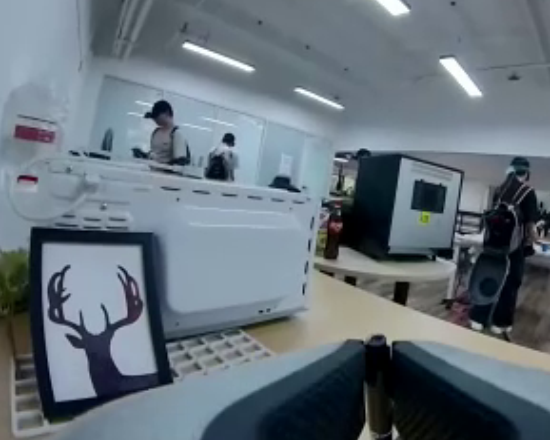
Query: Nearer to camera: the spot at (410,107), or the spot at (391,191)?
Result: spot at (391,191)
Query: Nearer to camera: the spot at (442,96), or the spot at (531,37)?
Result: spot at (531,37)
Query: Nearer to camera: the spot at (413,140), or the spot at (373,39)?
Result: spot at (373,39)
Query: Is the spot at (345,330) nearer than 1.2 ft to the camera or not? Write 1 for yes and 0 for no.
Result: 0
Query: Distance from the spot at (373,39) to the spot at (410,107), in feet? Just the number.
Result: 5.8
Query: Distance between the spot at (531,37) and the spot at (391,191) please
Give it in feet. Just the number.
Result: 13.3
